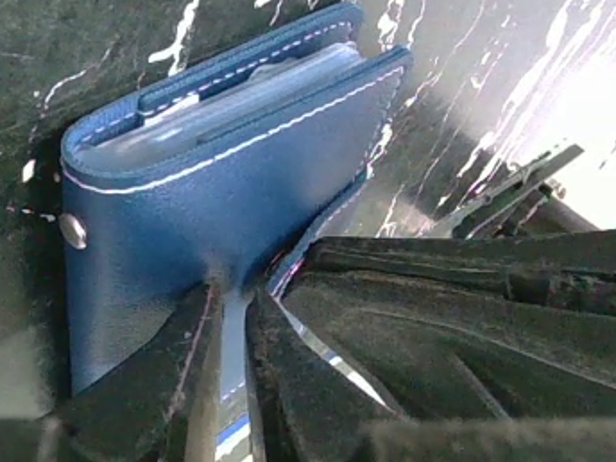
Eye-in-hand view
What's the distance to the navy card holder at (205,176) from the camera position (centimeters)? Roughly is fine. 12 centimeters
